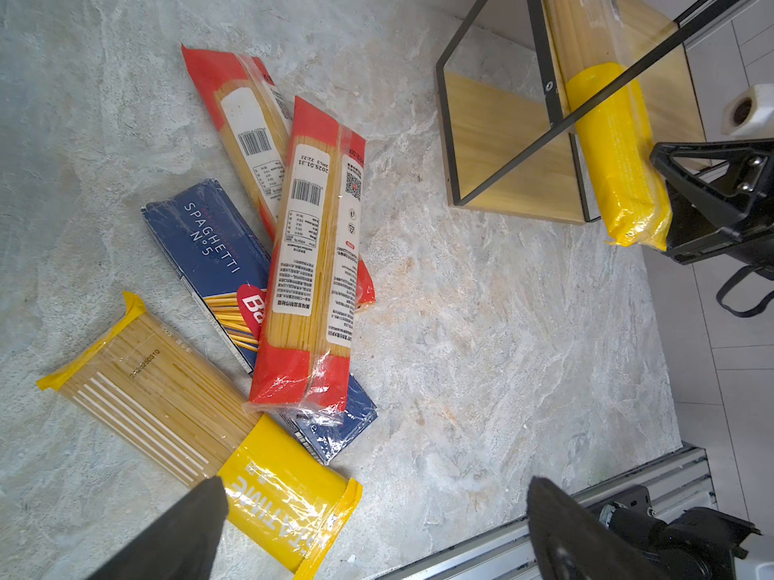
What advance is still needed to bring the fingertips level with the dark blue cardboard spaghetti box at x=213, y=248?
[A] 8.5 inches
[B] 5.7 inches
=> A
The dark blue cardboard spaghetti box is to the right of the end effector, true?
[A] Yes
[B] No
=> B
